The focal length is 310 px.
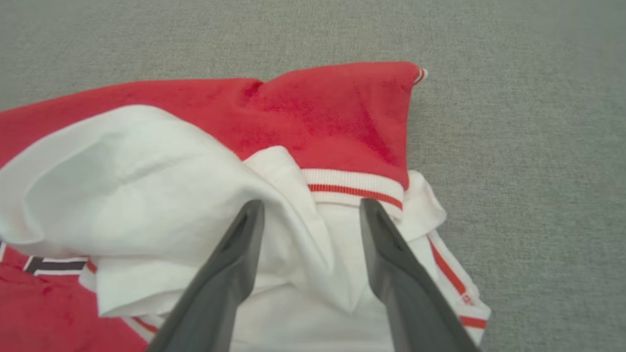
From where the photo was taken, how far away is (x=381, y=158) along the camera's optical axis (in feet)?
0.516

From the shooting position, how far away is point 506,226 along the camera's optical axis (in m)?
0.144

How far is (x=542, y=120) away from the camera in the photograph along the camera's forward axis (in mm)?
176

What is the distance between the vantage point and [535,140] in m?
0.169

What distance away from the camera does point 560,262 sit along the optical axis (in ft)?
0.446

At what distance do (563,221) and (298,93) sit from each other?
14.2 centimetres

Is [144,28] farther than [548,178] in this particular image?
Yes

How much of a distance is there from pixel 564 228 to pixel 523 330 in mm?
52

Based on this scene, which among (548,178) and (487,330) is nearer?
(487,330)

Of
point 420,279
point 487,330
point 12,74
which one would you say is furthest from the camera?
point 12,74

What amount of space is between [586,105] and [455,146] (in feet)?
0.289

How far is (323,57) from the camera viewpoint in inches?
8.14

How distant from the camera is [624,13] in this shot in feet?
0.768

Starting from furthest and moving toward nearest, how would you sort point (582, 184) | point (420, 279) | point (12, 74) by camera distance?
point (12, 74) → point (582, 184) → point (420, 279)

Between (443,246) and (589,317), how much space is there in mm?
64

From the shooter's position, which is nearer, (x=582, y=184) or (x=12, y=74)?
(x=582, y=184)

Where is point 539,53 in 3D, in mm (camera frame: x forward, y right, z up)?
(206, 147, 79)

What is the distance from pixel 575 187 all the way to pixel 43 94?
1.069ft

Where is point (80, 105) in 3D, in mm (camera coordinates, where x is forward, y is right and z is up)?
(185, -145, 44)

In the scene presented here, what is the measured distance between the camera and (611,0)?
0.244 metres

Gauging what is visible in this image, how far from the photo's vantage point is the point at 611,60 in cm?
20.4

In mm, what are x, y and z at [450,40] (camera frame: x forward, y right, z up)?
(214, 92, 91)

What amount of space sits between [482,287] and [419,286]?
0.077m
